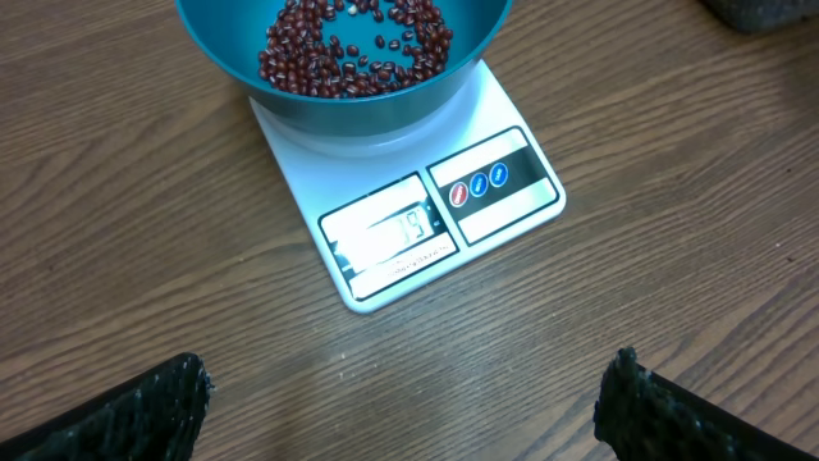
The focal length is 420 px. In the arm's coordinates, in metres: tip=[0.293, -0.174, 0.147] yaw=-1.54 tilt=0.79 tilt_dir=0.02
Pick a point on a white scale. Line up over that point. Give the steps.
White scale: at (416, 196)
Where the gripper would land: (403, 377)
Gap right in the image ≈ 0.006 m
Gap up in the image ≈ 0.104 m
Image right, in the arm's axes = (cos(yaw), sin(yaw)) = (cos(-1.54), sin(-1.54)) = (0.031, -1.000)
Image up, in the arm's axes = (-sin(yaw), cos(yaw)) = (1.000, 0.031)
Move = gap right × image right + gap up × image up = 0.006 × (0.031, -1.000) + 0.104 × (1.000, 0.031) = (0.104, -0.003) m
Goal = tip + move = (0.293, -0.174) + (0.104, -0.003) = (0.397, -0.177) m
Distance to move = √(0.104² + (-0.003)²) = 0.104 m
Already lined up (within 0.02 m)? 0.104 ≥ 0.02, so no
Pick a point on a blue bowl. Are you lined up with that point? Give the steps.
Blue bowl: at (225, 23)
Where the gripper would land: (403, 377)
Gap right in the image ≈ -0.099 m
Gap up in the image ≈ 0.178 m
Image right, in the arm's axes = (cos(yaw), sin(yaw)) = (cos(-1.54), sin(-1.54)) = (0.031, -1.000)
Image up, in the arm's axes = (-sin(yaw), cos(yaw)) = (1.000, 0.031)
Move = gap right × image right + gap up × image up = -0.099 × (0.031, -1.000) + 0.178 × (1.000, 0.031) = (0.175, 0.105) m
Goal = tip + move = (0.293, -0.174) + (0.175, 0.105) = (0.468, -0.069) m
Distance to move = √(0.175² + 0.105²) = 0.204 m
Lined up (within 0.02 m)? 0.204 ≥ 0.02, so no
